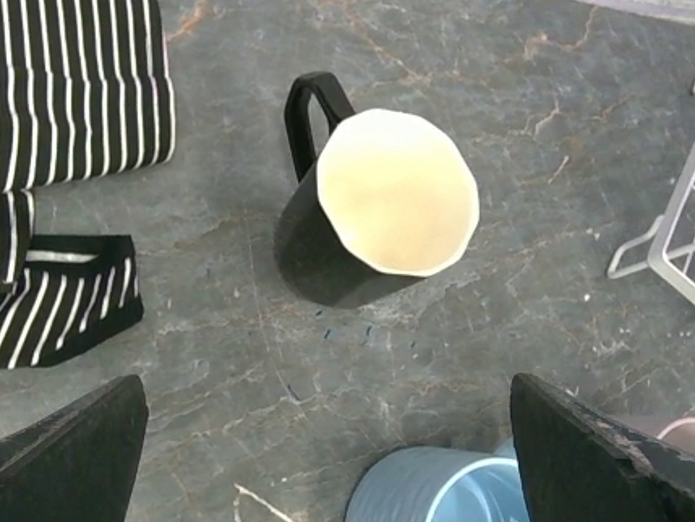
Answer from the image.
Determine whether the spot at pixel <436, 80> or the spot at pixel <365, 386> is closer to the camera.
The spot at pixel <365, 386>.
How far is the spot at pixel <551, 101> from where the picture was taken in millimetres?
About 513 mm.
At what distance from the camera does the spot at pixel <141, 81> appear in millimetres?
About 369 mm.
